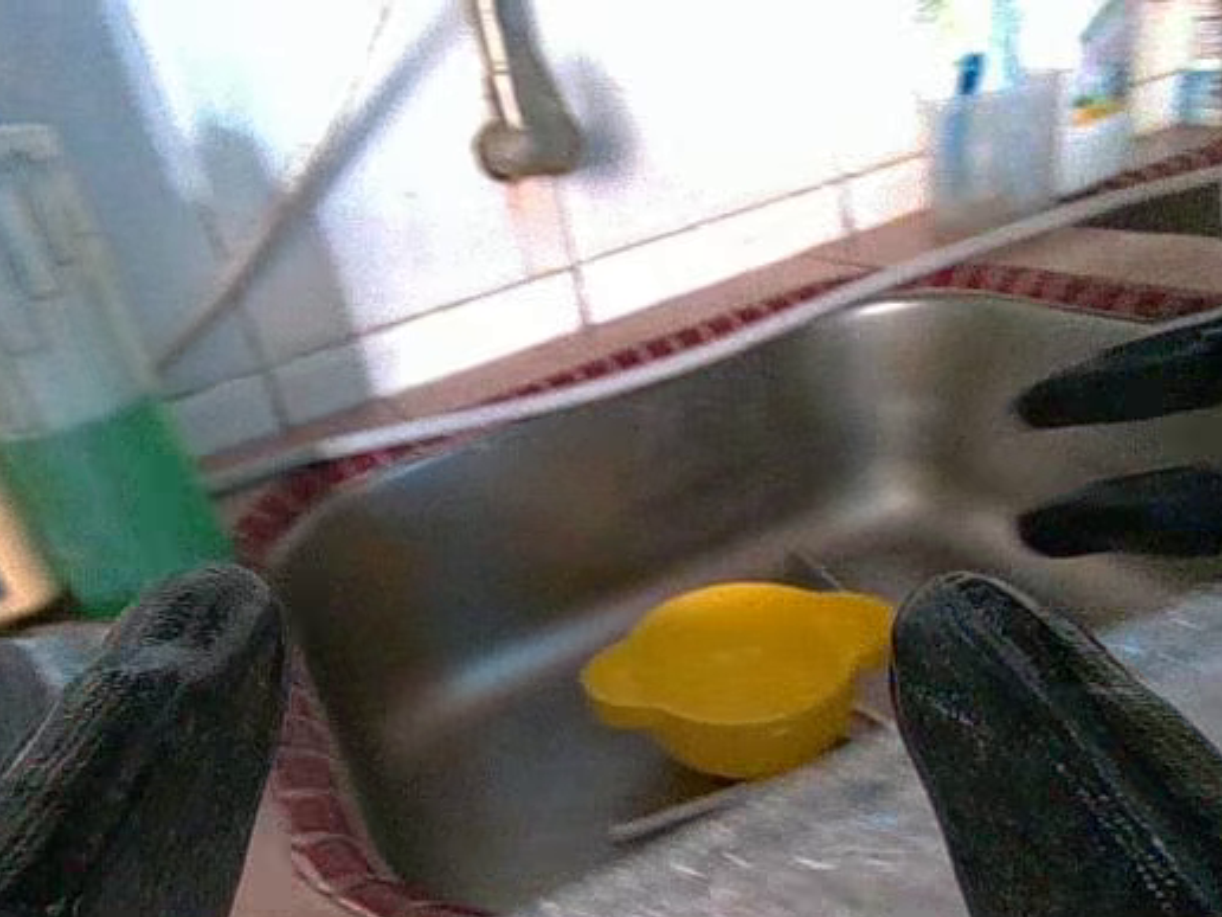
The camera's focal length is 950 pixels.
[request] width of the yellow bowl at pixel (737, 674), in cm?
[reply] 11.4 cm
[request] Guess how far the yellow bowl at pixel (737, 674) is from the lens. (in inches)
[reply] 16.7 in
